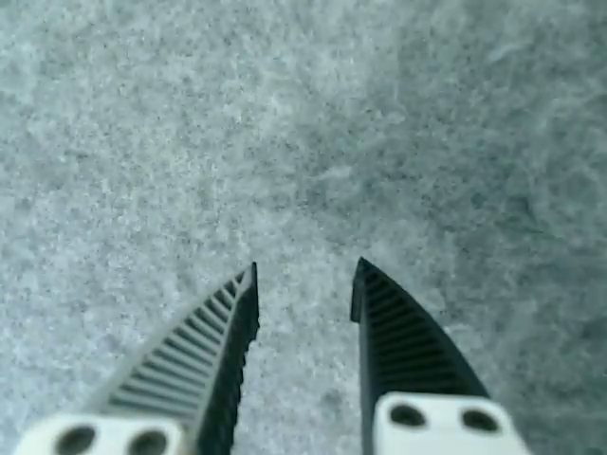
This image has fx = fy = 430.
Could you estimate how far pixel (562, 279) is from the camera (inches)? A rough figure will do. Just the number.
6
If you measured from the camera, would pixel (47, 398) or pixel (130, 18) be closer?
pixel (130, 18)
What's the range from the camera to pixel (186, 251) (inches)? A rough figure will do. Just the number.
7
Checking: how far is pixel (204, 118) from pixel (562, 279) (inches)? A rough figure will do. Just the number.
5
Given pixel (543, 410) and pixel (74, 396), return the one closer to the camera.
pixel (543, 410)
